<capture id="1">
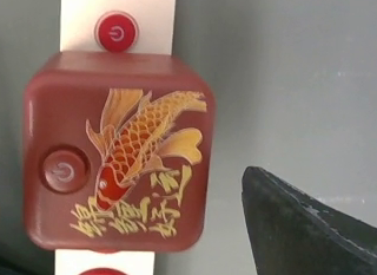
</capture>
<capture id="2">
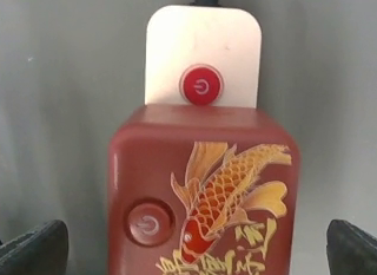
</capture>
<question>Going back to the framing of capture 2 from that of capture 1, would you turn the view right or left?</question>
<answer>left</answer>
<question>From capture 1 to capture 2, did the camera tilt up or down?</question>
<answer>up</answer>
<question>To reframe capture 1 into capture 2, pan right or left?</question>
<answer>left</answer>
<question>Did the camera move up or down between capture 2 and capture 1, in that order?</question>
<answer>down</answer>
